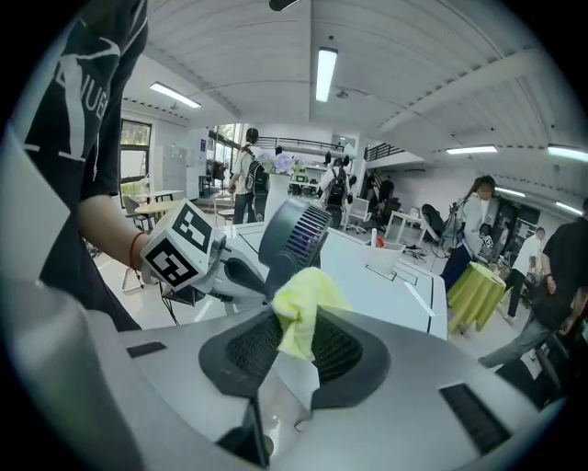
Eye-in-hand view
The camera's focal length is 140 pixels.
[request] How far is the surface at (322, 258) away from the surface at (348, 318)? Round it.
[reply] approx. 38 cm
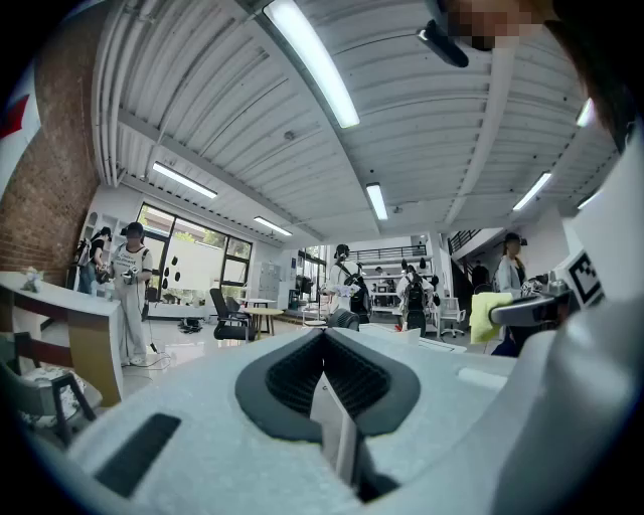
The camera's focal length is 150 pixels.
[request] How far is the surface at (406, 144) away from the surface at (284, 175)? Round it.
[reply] approx. 192 cm
